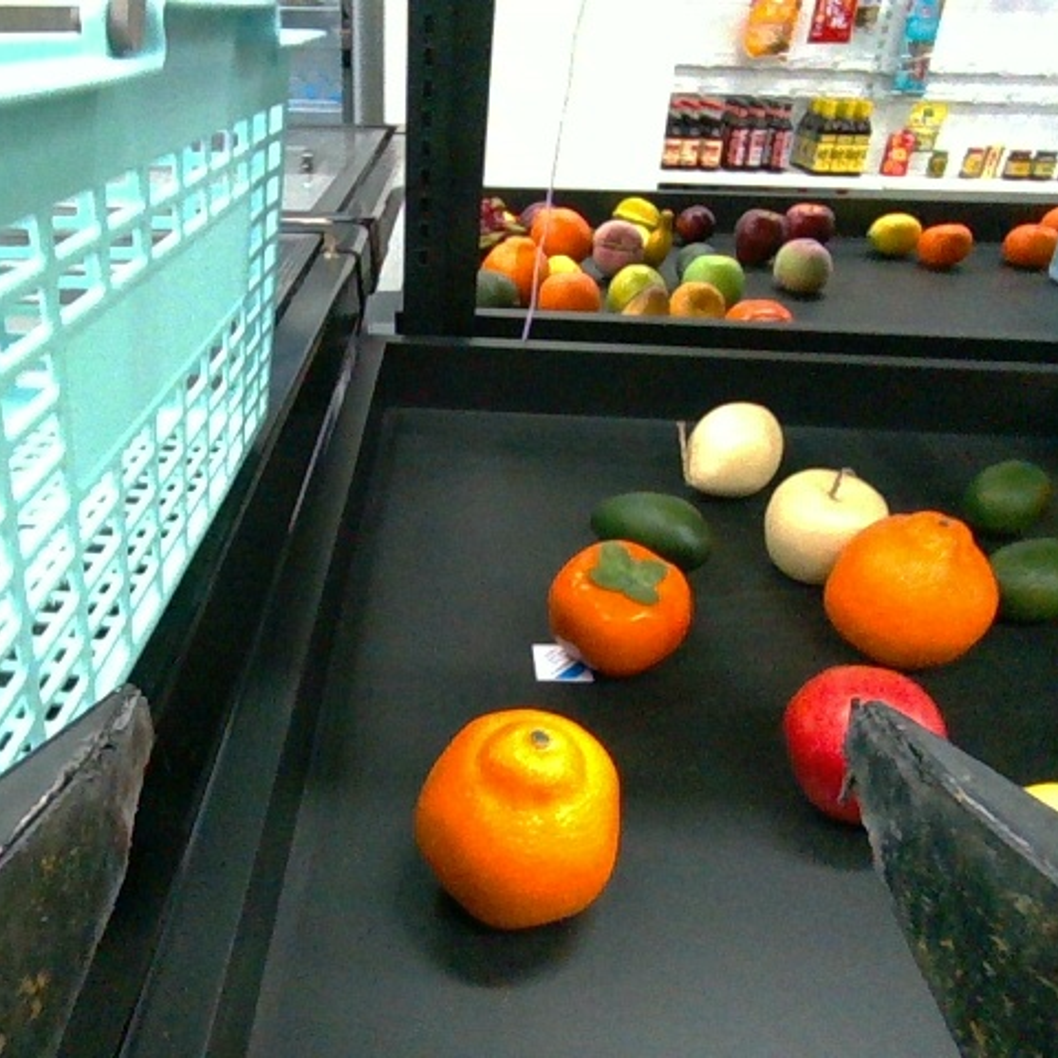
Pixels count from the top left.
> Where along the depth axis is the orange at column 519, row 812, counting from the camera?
388 mm
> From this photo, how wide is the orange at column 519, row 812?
95 mm
